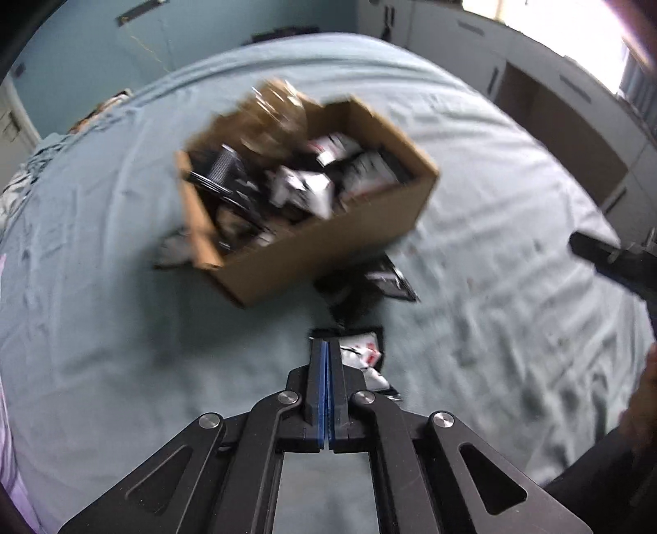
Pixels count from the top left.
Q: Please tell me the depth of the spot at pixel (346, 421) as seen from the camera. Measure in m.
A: 0.069m
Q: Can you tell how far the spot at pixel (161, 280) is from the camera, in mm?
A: 215mm
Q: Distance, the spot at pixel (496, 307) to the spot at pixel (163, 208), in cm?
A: 38.3cm
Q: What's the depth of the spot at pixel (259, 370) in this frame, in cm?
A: 18.7cm
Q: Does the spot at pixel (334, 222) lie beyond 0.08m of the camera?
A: yes
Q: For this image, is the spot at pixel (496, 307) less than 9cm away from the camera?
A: no
